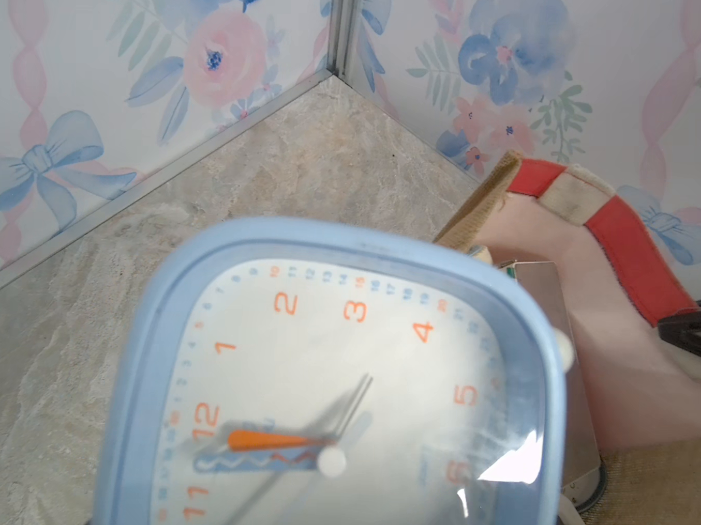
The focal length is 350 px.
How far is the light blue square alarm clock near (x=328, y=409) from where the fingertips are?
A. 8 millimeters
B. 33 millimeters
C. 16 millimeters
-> B. 33 millimeters
